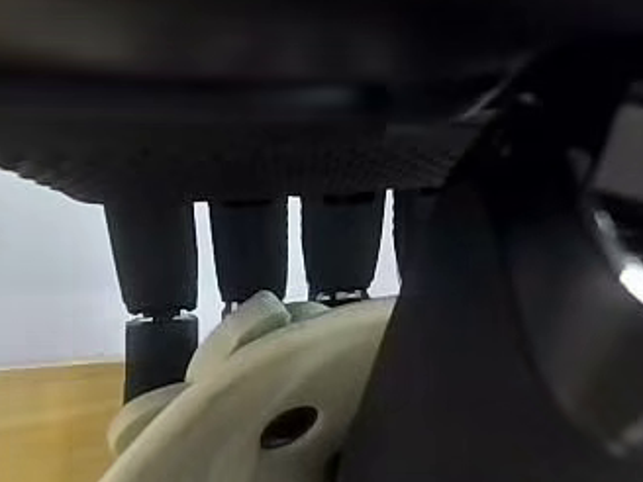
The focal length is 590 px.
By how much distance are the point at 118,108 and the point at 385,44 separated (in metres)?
0.028

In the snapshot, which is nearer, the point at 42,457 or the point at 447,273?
the point at 447,273

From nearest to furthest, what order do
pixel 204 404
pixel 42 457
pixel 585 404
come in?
pixel 585 404, pixel 204 404, pixel 42 457

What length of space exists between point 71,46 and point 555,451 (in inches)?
2.34

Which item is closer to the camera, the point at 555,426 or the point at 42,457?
the point at 555,426

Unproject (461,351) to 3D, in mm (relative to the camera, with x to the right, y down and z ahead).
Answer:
(14, 11, 62)

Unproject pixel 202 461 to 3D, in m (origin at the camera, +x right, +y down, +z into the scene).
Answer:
(-0.017, 0.032, 0.086)

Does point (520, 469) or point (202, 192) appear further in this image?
point (202, 192)

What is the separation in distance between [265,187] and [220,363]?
27 mm

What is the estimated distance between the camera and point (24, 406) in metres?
0.181

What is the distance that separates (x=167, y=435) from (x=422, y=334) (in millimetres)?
40

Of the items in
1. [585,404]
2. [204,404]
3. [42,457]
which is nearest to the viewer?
[585,404]

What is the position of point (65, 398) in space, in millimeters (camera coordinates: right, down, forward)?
(-81, 50, 185)

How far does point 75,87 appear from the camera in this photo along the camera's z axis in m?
0.059

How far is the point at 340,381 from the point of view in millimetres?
87

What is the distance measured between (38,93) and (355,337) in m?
0.051

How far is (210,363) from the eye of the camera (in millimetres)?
93

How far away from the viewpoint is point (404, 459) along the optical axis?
0.072 meters

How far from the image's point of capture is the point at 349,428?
8.7 centimetres

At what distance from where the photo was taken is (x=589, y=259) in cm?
5.1

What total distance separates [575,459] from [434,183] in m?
0.039

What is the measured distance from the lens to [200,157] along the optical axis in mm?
74

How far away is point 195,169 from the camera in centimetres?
7.7
